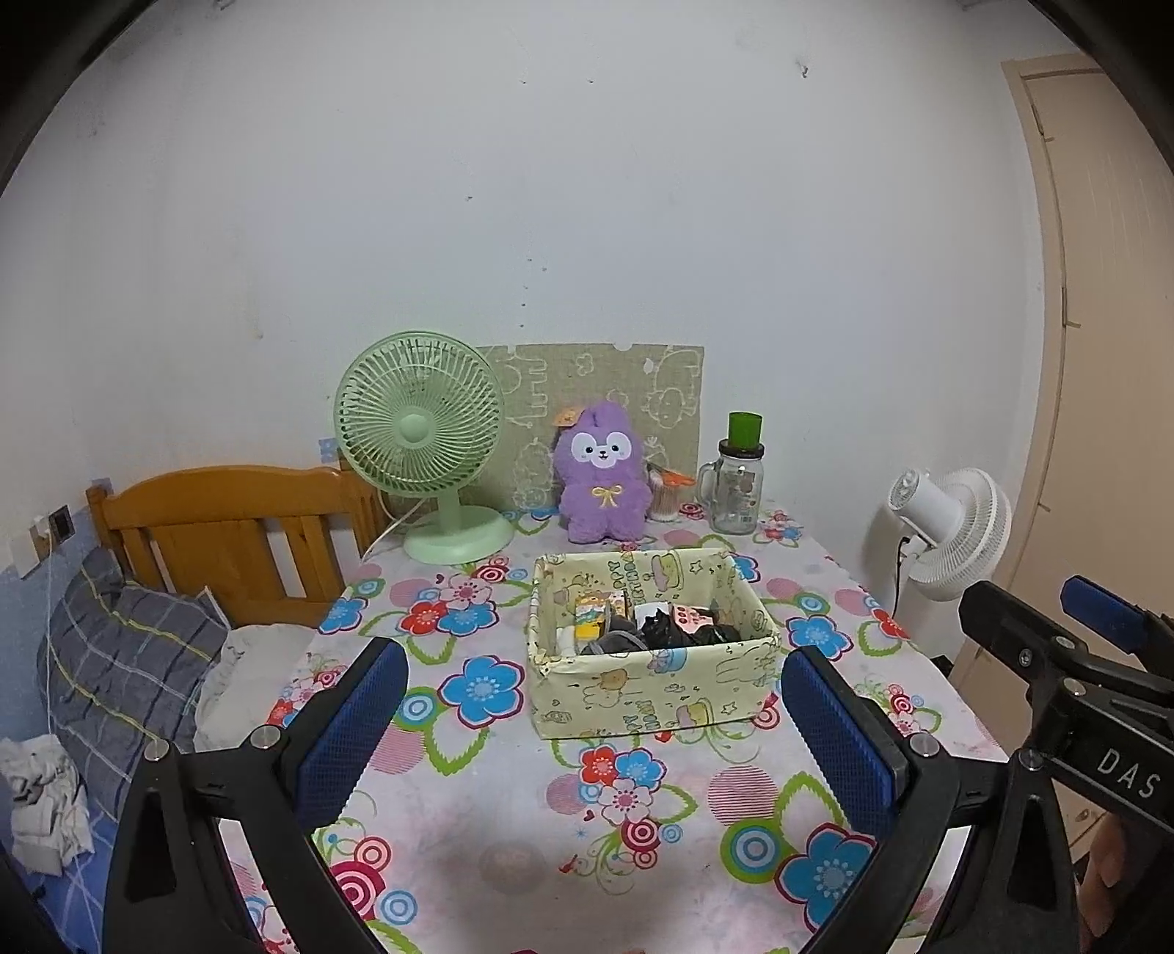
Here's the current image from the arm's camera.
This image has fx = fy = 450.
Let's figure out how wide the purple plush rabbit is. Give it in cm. 13.2
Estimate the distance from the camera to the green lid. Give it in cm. 65.4
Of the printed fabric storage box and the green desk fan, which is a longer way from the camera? green desk fan
